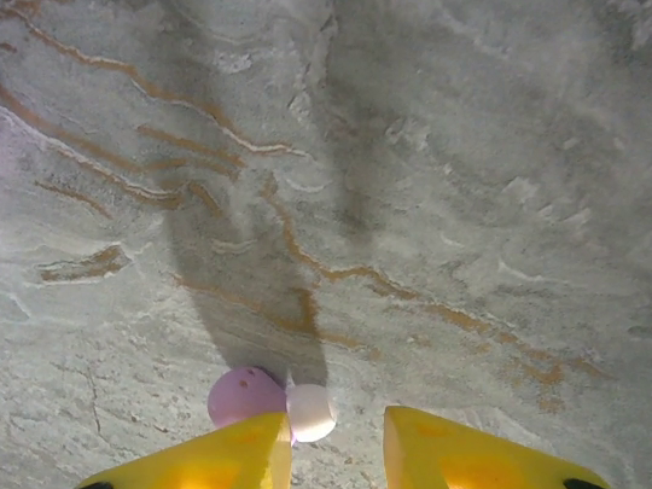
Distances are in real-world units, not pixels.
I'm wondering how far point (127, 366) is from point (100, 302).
1.8 cm

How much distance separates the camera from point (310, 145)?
8.9 cm

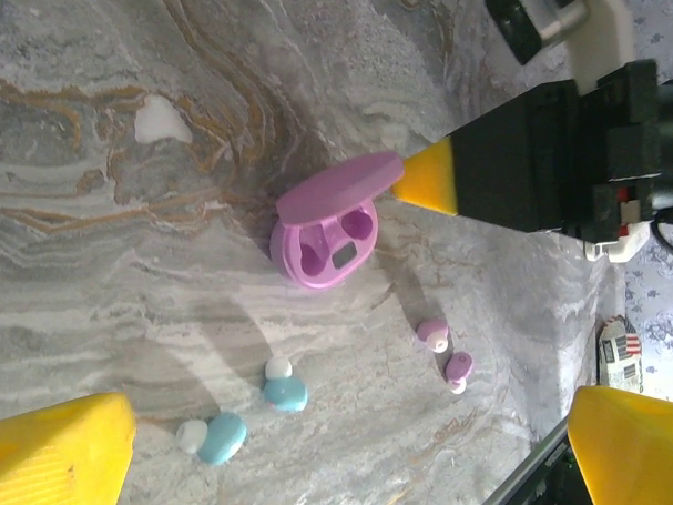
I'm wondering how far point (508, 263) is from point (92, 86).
30.7 cm

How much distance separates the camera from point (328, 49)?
21.5 cm

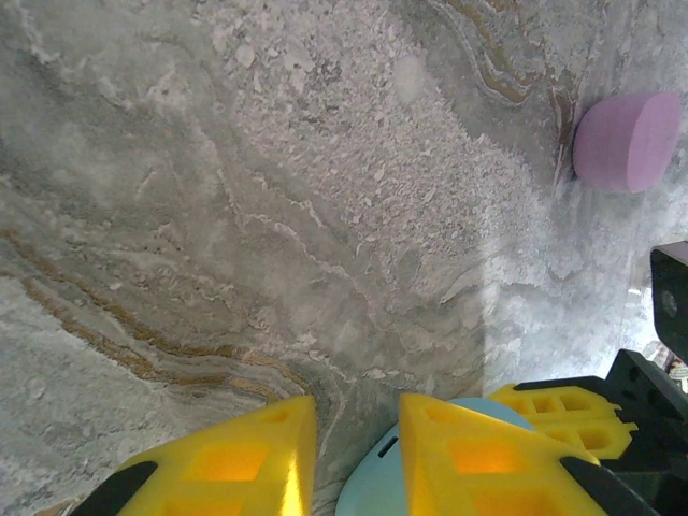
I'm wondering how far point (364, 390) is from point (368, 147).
7.4 cm

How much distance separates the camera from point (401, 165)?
11.9 cm

